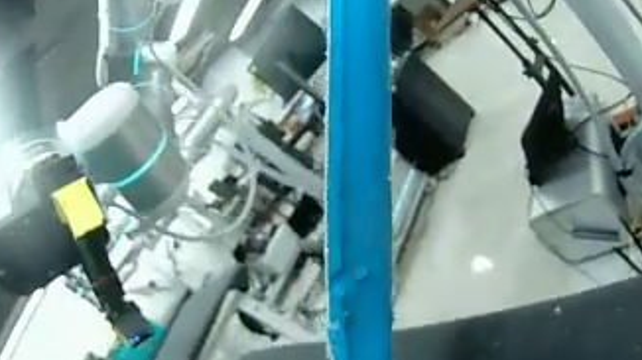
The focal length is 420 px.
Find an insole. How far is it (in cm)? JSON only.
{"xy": [361, 239], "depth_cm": 7.5}
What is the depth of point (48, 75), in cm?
259.2
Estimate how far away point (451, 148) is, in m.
2.150
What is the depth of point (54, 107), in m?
3.022
